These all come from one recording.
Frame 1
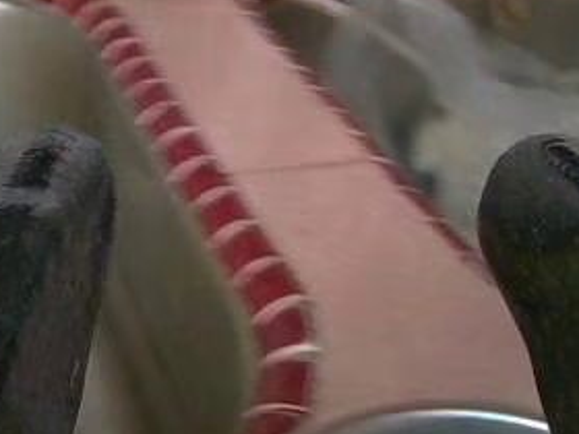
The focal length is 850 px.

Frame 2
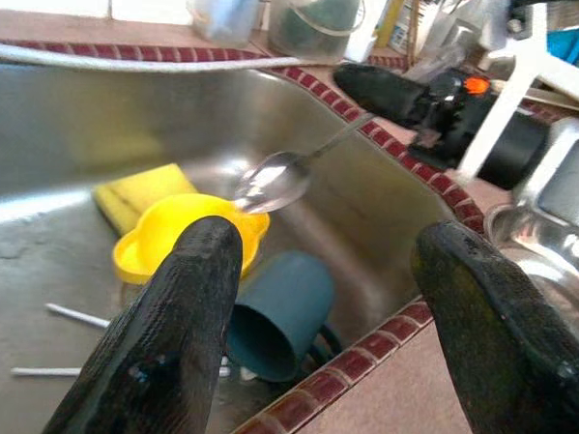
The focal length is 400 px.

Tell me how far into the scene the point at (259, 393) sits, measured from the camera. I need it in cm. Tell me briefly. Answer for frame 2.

It's 31.8 centimetres away.

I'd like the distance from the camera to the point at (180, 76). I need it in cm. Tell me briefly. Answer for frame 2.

Around 37.7 centimetres.

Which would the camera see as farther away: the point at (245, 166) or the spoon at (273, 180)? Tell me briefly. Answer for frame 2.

The point at (245, 166) is the farther one.

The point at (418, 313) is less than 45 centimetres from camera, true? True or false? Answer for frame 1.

true

